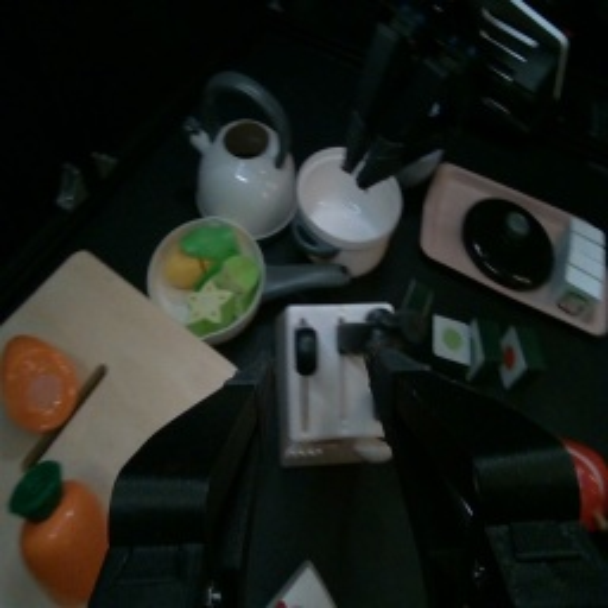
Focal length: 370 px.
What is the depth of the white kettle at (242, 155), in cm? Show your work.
Actual span ≈ 9.8 cm
Endpoints: (200, 160), (287, 150)
Span in the image = √((287 − 200)² + (160 − 150)²) = 88 px
Depth = focal length × actual span ÷ span in the image = 370 × 9.8 ÷ 88 = 41.2 cm
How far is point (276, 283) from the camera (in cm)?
36.9
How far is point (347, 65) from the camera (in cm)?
61.3
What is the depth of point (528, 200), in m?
0.481
